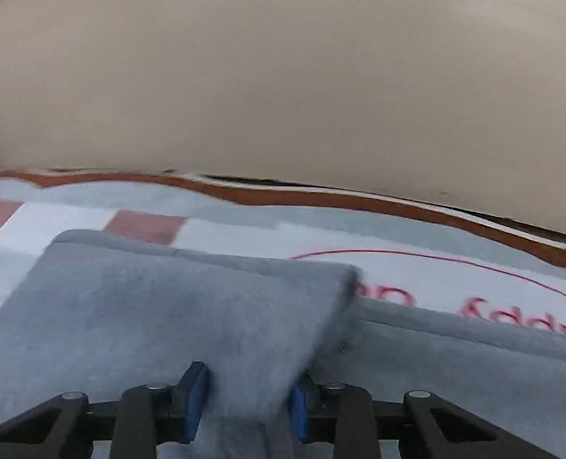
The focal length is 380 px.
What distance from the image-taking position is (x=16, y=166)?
0.380 meters

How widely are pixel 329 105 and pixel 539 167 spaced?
6.02 inches

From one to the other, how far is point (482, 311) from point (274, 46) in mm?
217

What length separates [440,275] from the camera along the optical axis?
0.801ft

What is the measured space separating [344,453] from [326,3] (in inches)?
9.16

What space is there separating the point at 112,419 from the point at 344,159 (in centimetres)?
23.6

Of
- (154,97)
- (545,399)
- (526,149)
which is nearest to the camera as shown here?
(545,399)

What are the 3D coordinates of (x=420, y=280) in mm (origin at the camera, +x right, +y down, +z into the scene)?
(93, 32, 242)

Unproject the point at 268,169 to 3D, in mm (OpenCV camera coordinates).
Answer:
(-11, -48, 300)

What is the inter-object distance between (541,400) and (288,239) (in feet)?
0.660

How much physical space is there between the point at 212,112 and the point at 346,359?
0.204 meters

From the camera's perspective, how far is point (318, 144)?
0.272 metres

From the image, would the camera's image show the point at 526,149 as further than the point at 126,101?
No

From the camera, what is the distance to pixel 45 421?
0.219 ft

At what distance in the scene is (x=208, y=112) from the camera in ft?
0.924

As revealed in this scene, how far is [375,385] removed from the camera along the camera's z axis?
0.162 m

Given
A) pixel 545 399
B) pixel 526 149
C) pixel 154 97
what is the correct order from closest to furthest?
pixel 545 399 < pixel 526 149 < pixel 154 97

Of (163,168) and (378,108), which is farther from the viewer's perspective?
(163,168)

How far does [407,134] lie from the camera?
9.61 inches

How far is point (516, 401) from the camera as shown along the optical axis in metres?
0.158

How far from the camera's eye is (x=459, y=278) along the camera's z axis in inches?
9.49

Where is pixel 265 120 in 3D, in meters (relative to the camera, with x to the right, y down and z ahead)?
(-0.012, -0.080, 0.272)

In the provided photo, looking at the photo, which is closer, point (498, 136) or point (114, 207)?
point (498, 136)
